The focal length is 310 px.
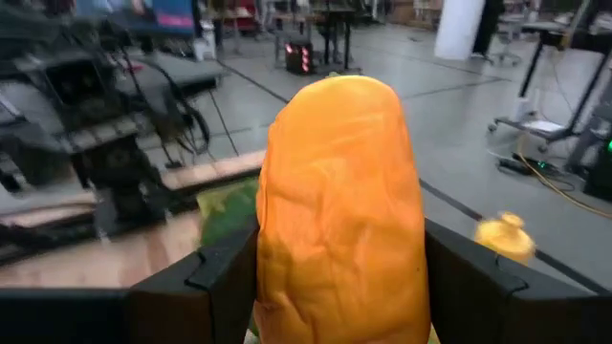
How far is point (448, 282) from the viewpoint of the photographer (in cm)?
7.6

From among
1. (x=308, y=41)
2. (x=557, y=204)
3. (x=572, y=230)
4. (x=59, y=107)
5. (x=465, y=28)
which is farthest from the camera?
(x=465, y=28)

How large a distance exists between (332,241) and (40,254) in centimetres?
62.5

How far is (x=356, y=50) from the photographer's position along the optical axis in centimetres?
606.0

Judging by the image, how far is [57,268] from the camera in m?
0.484

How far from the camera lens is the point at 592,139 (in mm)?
2294

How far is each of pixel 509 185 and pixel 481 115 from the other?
1.548 m

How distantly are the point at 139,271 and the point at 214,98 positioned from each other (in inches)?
150.17

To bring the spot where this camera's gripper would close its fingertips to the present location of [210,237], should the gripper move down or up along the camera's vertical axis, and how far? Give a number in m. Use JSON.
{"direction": "down", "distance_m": 0.038}

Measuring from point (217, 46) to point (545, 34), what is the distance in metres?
5.337

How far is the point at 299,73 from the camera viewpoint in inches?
193.16

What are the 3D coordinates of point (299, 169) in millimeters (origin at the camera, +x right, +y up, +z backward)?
(-2, 1, -87)

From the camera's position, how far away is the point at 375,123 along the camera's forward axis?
88 millimetres

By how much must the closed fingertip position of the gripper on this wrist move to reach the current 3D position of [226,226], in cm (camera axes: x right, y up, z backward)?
(-8.0, -2.8, -16.3)

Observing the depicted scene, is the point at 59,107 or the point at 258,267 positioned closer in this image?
the point at 258,267

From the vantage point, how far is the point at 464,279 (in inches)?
2.76

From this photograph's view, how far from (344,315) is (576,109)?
3.494 m

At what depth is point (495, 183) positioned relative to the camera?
2.333 meters

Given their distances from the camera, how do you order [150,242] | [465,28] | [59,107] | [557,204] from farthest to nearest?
[465,28] > [557,204] > [150,242] > [59,107]

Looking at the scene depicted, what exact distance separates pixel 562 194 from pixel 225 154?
2609 millimetres

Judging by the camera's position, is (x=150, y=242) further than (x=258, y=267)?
Yes

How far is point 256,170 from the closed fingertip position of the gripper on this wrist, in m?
0.626

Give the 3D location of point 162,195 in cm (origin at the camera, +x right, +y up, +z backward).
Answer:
(-28.1, -4.3, -60.7)

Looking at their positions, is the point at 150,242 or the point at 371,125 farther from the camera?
the point at 150,242

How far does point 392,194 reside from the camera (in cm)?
8.3

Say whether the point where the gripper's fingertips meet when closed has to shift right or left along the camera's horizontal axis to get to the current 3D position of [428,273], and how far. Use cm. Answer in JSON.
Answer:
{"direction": "right", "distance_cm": 2.3}

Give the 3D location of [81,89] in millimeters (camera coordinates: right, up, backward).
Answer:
(-231, 86, -318)
